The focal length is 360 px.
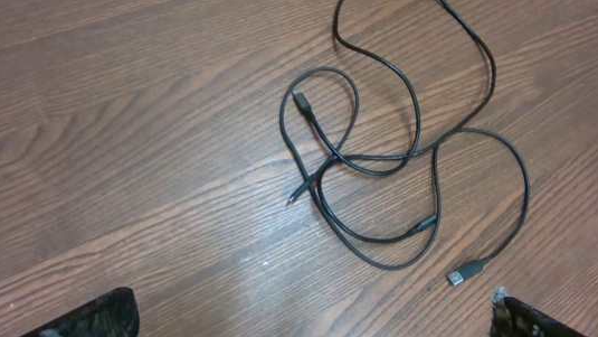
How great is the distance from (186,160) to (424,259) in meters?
0.269

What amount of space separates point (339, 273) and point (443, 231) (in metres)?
0.129

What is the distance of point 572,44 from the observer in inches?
19.91

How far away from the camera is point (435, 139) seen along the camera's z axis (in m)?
0.424

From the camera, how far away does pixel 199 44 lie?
410 millimetres

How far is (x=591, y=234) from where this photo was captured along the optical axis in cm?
42.2

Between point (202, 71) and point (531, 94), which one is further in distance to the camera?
point (531, 94)

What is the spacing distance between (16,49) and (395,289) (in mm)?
449

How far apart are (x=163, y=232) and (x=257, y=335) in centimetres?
13.1

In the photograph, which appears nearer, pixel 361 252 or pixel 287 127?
pixel 361 252

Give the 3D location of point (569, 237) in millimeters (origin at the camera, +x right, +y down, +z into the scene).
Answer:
(328, 84, 416)

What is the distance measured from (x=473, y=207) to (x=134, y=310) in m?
0.396

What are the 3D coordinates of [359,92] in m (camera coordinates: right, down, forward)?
(0.071, -0.089, 0.425)

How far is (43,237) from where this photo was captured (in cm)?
33.2

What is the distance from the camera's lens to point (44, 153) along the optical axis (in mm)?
353

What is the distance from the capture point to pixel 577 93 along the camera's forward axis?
1.577ft

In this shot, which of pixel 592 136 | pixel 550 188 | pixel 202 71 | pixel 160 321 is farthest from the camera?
pixel 592 136

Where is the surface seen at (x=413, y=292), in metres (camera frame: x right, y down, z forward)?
(0.119, 0.130, 0.369)

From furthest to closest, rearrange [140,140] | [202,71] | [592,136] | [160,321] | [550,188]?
1. [592,136]
2. [550,188]
3. [202,71]
4. [140,140]
5. [160,321]

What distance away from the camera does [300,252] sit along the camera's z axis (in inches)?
14.28

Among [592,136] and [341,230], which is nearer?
[341,230]

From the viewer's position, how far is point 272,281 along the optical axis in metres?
0.351

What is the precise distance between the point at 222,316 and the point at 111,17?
332 millimetres
